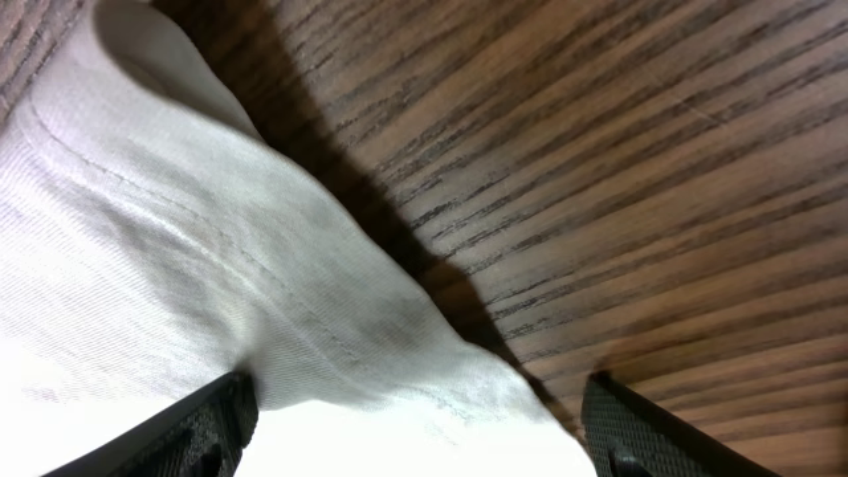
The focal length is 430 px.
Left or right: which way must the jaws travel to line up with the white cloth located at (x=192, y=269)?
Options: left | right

left

